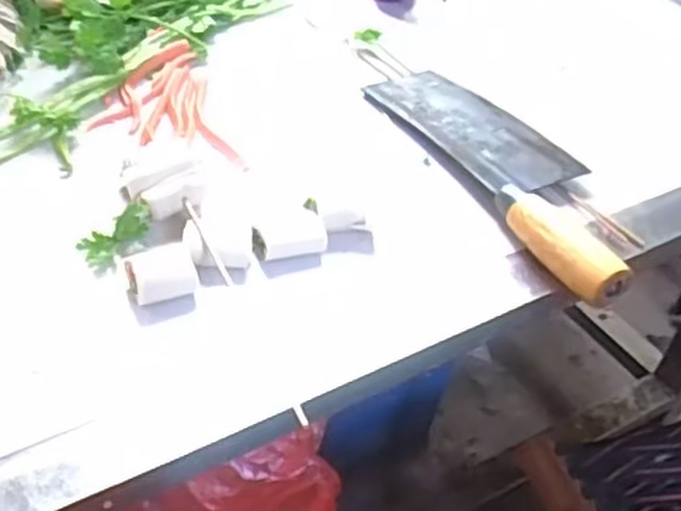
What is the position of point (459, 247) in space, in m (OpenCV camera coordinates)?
(0.074, -0.005, 0.493)

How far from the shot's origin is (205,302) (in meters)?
0.447

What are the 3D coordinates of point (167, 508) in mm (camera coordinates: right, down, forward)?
(-140, 206, 635)

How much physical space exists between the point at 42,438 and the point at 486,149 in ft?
1.152

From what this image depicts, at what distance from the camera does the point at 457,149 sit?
0.562m

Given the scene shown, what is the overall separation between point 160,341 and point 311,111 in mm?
241

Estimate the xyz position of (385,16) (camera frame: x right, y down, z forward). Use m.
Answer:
(0.041, -0.219, 0.721)

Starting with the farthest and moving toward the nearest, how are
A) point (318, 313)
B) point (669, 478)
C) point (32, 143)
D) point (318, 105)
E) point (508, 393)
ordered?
point (508, 393), point (669, 478), point (318, 105), point (32, 143), point (318, 313)

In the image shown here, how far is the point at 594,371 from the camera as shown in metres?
1.089

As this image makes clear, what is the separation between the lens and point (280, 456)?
635 millimetres

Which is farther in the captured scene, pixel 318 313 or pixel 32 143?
pixel 32 143

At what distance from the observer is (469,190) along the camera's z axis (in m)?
0.528

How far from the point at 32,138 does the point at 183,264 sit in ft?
0.585

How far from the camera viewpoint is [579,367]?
3.631ft

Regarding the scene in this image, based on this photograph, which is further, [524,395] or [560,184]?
[524,395]

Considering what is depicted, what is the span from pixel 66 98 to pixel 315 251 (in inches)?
9.15

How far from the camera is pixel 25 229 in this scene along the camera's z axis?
0.470 metres

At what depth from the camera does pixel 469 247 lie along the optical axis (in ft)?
1.616

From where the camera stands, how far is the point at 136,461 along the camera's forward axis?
14.40 inches

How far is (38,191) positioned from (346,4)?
35.9 cm

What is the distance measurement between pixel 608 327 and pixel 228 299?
0.659 metres

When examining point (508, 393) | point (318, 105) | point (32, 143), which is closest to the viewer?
point (32, 143)

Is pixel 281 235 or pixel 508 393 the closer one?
pixel 281 235
